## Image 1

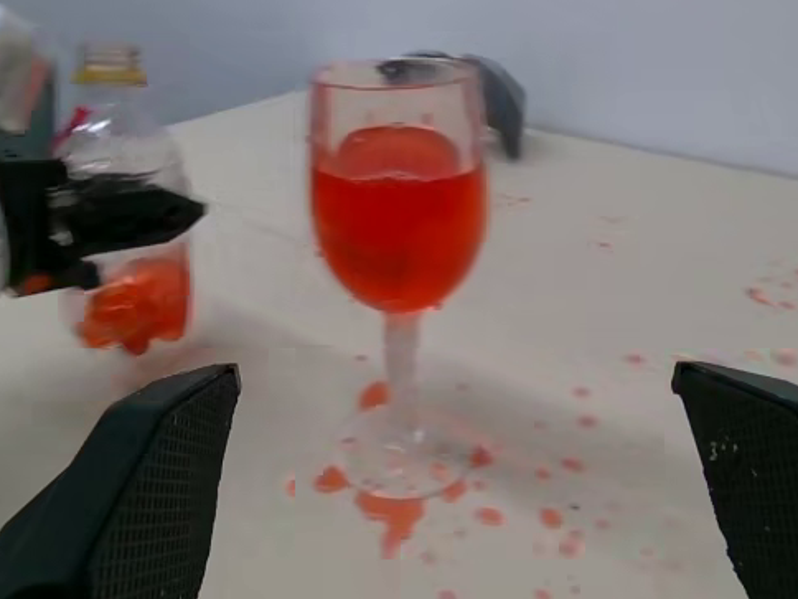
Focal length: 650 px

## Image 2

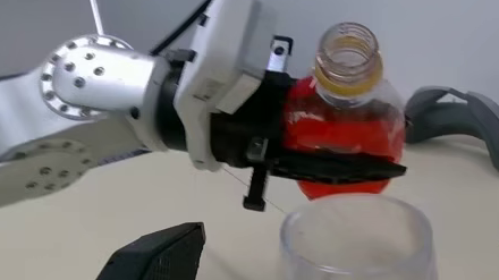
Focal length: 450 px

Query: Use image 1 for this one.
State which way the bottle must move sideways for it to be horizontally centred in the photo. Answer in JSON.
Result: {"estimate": "right"}
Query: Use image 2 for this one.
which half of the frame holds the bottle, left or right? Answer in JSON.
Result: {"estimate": "right"}
